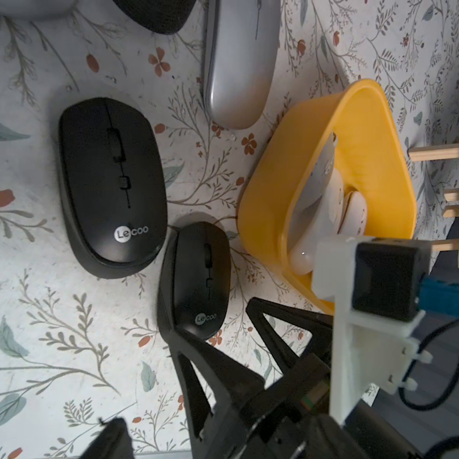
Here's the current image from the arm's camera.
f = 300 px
On the horizontal interval spanning the centers of the black mouse near (110, 164) and the silver mouse near (242, 23), which end, right or left, is the black mouse near (110, 164) at?
A) left
B) right
Answer:
A) left
To make the silver mouse near (242, 23)'s bounding box enclose the black mouse near (110, 164) as well, do you extend it on the left or right side?
A) left
B) right
Answer:
A) left
To drag a selection box from the center of the black mouse near (110, 164) to the center of the silver mouse near (242, 23) in top-origin pixel coordinates, would the y displacement be negative or positive?
A) positive
B) negative
Answer:
B) negative
